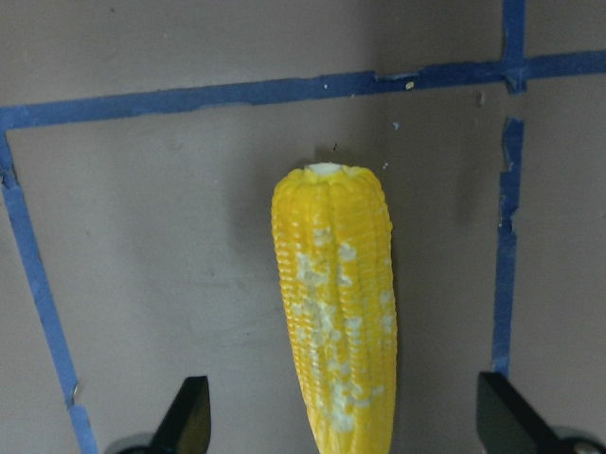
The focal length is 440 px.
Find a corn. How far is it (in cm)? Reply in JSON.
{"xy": [331, 224], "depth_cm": 17.3}
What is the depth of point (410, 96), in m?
0.205
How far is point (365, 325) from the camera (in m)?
0.188
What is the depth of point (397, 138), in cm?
21.0
